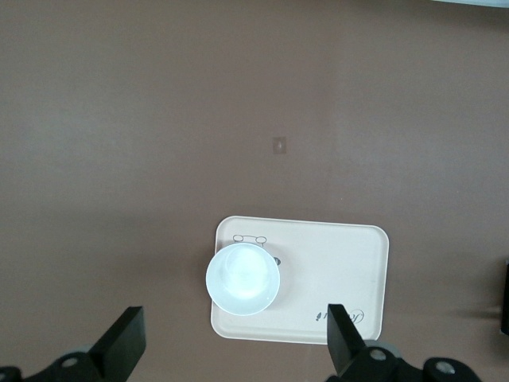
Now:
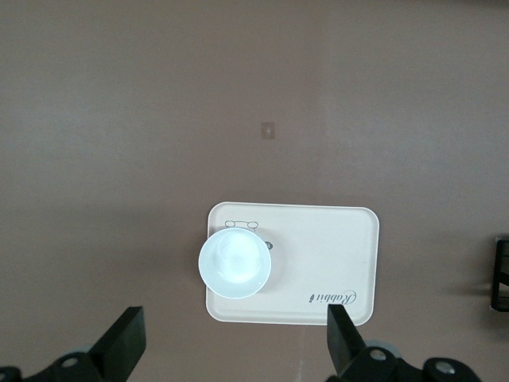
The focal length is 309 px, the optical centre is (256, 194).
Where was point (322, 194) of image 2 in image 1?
[332, 211]
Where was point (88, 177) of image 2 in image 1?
[96, 186]
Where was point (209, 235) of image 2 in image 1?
[217, 249]
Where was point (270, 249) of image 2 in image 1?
[278, 265]
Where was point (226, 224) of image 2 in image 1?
[234, 238]
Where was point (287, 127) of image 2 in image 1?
[299, 143]
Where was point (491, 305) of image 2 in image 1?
[501, 329]
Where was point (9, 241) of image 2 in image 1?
[13, 249]
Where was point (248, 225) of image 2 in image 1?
[256, 240]
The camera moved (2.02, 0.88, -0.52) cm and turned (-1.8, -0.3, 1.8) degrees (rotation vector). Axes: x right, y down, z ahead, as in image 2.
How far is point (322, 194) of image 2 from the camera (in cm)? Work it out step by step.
Match in image 1: (332, 211)
Lens distortion: small
With the camera's turn undone = (332, 211) rotated by (1.8, 0.3, -1.8) degrees = (334, 199)
Parallax in x = 334 - 322 = 12 px
Pixels from centre = 334 - 256 = 78 px
Depth = (focal length · move right - pixels from centre · move ahead) / parallax = (309 · 2.02 - 78 · (-0.52)) / 12 = (624.18 - (-40.56)) / 12 = 664.74 / 12 = 55.4 cm
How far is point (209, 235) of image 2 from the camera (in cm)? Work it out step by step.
Match in image 1: (217, 249)
Lens distortion: small
With the camera's turn undone = (217, 249) rotated by (1.8, 0.3, -1.8) degrees = (220, 240)
Parallax in x = 220 - 209 = 11 px
Pixels from centre = 220 - 256 = -36 px
Depth = (focal length · move right - pixels from centre · move ahead) / parallax = (309 · 2.02 - (-36) · (-0.52)) / 11 = (624.18 - 18.72) / 11 = 605.46 / 11 = 55.0 cm
